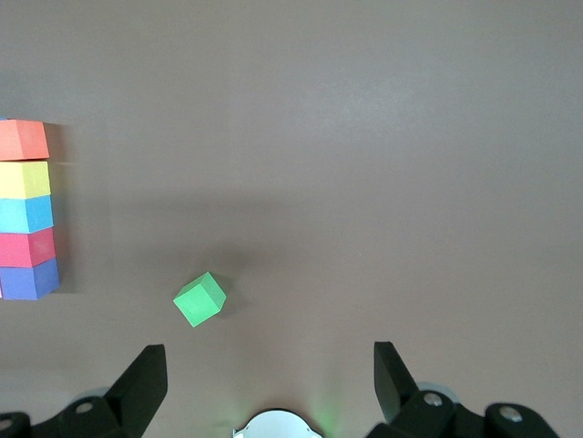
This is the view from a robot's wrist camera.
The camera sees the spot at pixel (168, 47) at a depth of 58 centimetres.
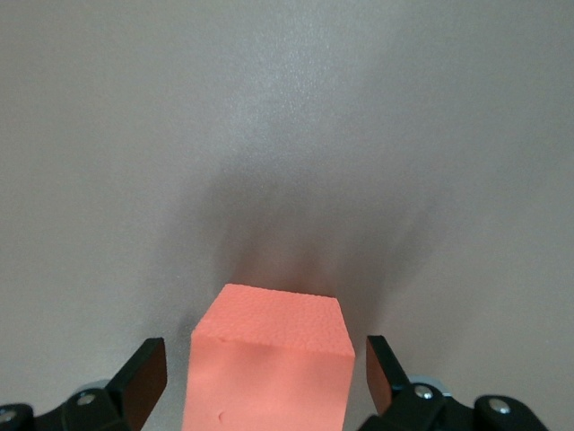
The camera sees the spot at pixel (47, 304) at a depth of 18 centimetres.
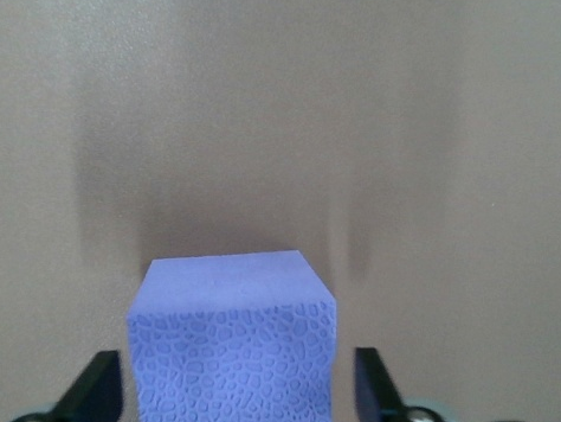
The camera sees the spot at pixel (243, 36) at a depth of 17 centimetres.
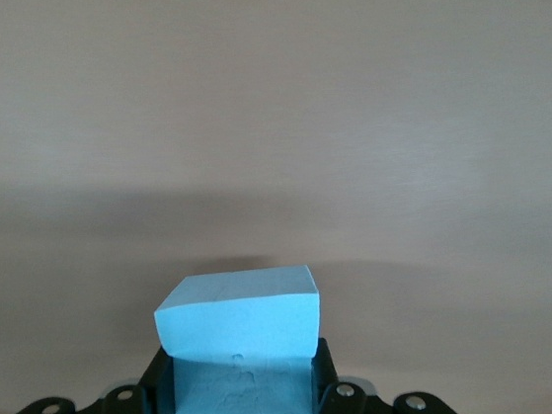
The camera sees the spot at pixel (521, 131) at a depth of 24 centimetres.
